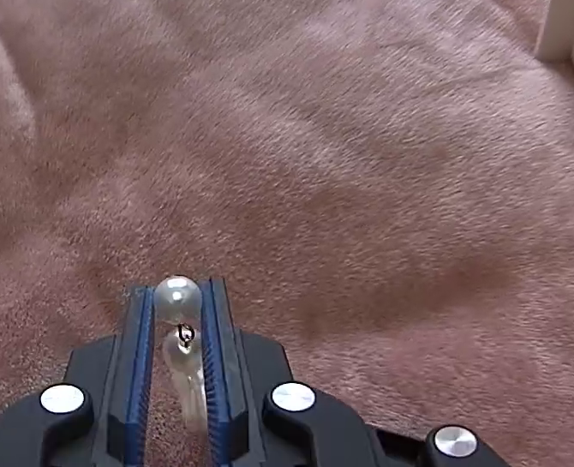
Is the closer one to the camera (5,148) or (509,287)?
(509,287)

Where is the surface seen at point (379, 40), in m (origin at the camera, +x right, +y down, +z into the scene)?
(0.042, -0.080, 0.213)

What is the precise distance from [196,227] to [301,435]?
0.114 meters

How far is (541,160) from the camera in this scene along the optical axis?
0.186 m

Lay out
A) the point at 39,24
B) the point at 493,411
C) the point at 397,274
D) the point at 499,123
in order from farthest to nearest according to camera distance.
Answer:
the point at 39,24 > the point at 499,123 > the point at 397,274 > the point at 493,411

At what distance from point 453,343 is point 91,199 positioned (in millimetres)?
140

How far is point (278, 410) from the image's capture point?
8.2 cm

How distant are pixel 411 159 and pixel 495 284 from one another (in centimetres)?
5.4

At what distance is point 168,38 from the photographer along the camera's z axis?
0.705 ft

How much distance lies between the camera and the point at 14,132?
0.646 feet

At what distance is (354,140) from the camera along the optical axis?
0.191m

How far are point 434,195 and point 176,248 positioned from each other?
92 mm

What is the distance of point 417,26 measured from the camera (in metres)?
0.218

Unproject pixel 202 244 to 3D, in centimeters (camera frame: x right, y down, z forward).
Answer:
(-2.9, 0.4, 18.0)

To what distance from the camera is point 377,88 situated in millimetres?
201

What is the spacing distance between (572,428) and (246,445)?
0.406 ft

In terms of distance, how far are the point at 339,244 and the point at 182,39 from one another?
0.114 meters

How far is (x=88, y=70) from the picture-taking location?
0.208 m

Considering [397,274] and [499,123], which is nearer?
[397,274]

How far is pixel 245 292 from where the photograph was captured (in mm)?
176

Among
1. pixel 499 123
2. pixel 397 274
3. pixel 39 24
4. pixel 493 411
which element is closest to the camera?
pixel 493 411

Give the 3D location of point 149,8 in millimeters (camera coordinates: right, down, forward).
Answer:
(-61, -104, 221)
